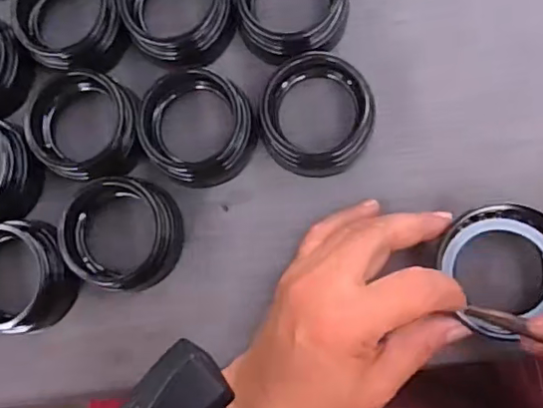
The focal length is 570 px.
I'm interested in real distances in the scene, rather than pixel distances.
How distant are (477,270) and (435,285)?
7.6cm

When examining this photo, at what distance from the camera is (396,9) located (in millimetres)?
346

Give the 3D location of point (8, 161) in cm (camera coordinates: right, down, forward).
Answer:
(-15.6, -2.5, 33.4)

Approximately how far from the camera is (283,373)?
0.270 metres

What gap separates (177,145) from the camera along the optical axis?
13.41 inches

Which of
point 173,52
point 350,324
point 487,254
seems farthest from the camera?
point 173,52

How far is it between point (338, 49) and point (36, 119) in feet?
0.608

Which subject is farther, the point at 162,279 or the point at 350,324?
the point at 162,279

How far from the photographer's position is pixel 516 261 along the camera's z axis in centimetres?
31.5

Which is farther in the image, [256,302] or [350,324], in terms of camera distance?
[256,302]

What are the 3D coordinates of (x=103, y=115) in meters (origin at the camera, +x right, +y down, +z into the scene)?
(-0.106, -0.056, 0.354)

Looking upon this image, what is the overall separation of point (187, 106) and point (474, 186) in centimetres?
17.7

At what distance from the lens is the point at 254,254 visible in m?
0.334

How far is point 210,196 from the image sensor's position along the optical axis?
13.39 inches

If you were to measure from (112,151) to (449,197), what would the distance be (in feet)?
0.670

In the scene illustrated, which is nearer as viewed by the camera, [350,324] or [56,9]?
[350,324]

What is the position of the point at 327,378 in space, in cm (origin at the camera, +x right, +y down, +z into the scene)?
(2.6, 8.1, 26.2)

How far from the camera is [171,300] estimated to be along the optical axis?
334mm

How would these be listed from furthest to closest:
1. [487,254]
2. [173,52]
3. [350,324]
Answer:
[173,52] > [487,254] > [350,324]

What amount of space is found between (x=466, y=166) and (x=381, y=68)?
0.253ft

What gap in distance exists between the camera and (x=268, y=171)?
337mm

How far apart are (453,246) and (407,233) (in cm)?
3.1

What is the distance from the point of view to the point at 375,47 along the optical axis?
0.343 m
